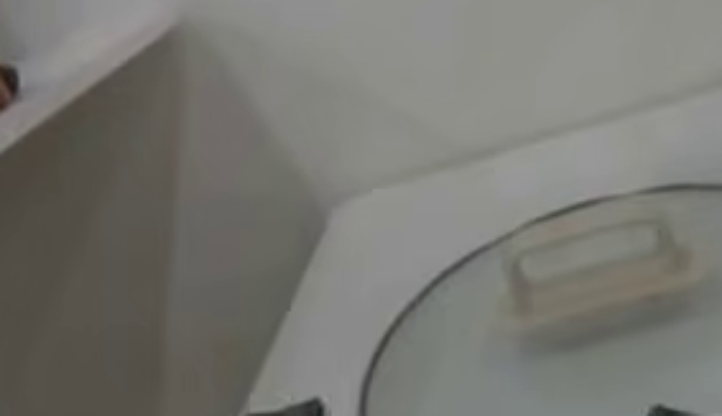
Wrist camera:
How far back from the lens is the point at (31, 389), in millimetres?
Roughly 915 mm from the viewpoint.
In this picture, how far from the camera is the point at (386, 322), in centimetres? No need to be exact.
53 cm from the camera.
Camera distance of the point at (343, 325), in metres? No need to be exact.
Estimated at 0.54 m.
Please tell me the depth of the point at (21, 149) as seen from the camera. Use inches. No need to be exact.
Approximately 31 in.
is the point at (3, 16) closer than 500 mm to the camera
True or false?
False.
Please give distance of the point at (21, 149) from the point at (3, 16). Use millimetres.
Roughly 118 mm.
